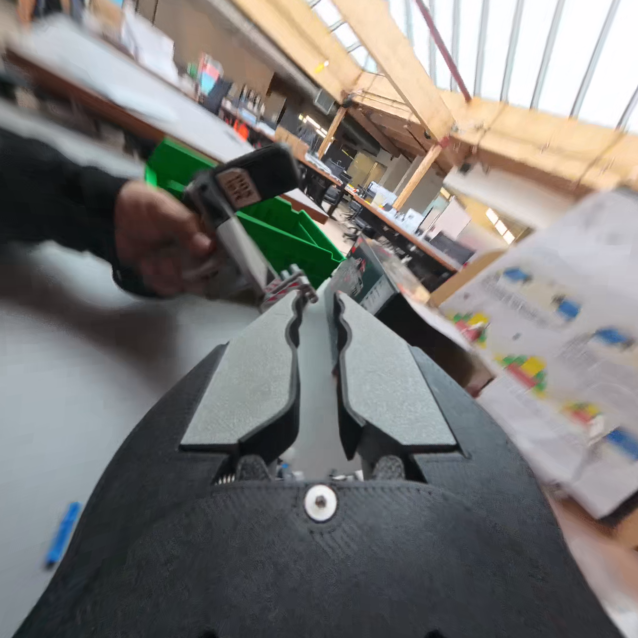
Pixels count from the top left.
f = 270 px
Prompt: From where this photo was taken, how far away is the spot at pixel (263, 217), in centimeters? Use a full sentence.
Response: The spot at pixel (263, 217) has a depth from the camera of 56.2 centimeters.

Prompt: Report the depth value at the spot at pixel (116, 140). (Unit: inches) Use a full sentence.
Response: The camera is separated from the spot at pixel (116, 140) by 23.1 inches.

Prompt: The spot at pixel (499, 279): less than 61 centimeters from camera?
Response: Yes

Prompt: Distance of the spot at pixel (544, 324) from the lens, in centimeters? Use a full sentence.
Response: The spot at pixel (544, 324) has a depth from the camera of 36.6 centimeters.

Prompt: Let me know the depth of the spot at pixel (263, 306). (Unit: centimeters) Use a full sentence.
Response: The range from the camera to the spot at pixel (263, 306) is 18.3 centimeters.

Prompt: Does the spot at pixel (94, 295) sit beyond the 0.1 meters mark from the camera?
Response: Yes

